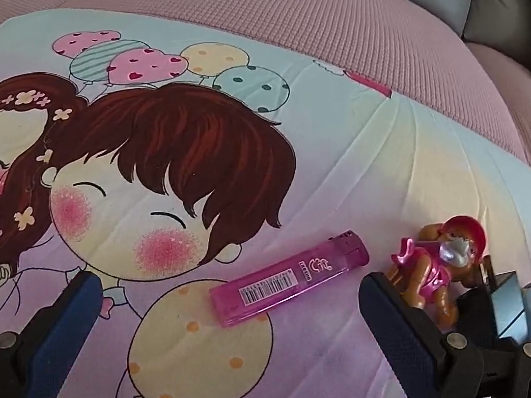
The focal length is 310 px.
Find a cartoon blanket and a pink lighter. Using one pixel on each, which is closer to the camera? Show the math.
Cartoon blanket: pixel (166, 159), depth ≈ 17.8 cm
Pink lighter: pixel (262, 289), depth ≈ 13.3 cm
Compare the depths: 13.3 < 17.8
Answer: pink lighter
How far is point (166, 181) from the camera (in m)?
0.169
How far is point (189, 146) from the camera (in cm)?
18.5
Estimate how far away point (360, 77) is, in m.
0.280
